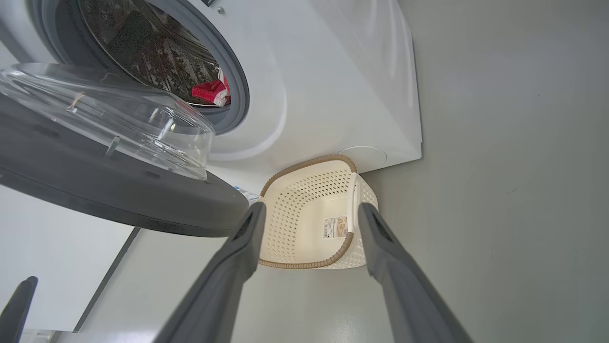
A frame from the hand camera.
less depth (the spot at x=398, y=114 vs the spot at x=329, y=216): spot at x=398, y=114
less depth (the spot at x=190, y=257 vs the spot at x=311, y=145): spot at x=311, y=145
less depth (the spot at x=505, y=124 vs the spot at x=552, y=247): spot at x=552, y=247
